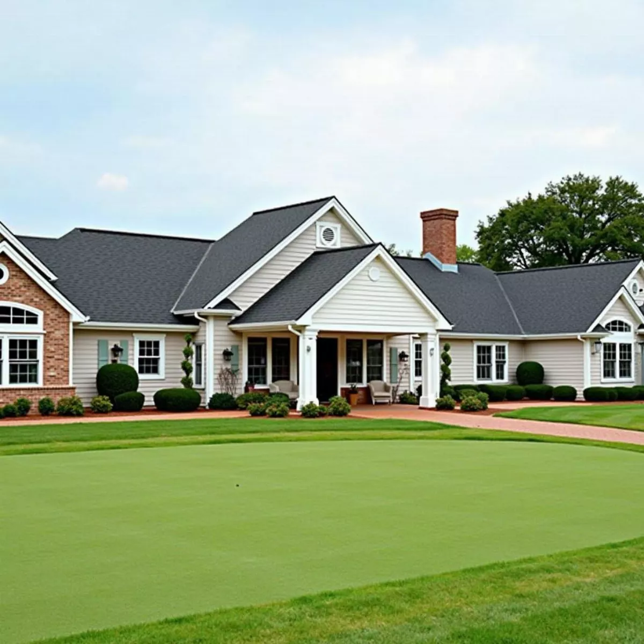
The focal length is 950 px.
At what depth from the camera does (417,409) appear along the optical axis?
101 feet

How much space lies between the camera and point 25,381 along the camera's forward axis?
2666 centimetres

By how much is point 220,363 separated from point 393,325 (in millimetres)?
5613

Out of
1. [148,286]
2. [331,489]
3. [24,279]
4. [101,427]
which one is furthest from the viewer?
[148,286]

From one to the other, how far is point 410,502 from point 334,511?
1089 millimetres

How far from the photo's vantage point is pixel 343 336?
1276 inches

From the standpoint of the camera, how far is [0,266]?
2623 cm

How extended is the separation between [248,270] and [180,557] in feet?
75.3

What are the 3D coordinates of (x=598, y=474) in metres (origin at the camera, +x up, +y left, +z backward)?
(-2.17, -3.95, -13.60)

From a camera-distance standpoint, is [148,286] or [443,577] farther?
[148,286]

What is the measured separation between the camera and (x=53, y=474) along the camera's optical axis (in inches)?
523

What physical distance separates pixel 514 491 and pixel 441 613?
554 cm

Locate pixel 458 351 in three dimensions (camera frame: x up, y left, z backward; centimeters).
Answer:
(-117, -535, -3750)

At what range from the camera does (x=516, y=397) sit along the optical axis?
121 feet

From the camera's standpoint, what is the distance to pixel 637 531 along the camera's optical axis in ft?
30.8

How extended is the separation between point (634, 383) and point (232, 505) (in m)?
32.7

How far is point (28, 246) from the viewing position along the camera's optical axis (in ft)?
102

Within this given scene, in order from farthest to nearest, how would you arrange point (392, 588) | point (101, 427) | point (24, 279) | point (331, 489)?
1. point (24, 279)
2. point (101, 427)
3. point (331, 489)
4. point (392, 588)

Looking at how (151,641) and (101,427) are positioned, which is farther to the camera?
(101,427)

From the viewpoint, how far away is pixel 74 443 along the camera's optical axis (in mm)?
18516

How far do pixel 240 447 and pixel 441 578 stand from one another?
10.9 metres

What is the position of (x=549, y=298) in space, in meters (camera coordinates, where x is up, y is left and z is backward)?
(1.00, -9.74, -40.84)

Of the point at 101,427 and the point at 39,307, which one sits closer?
the point at 101,427
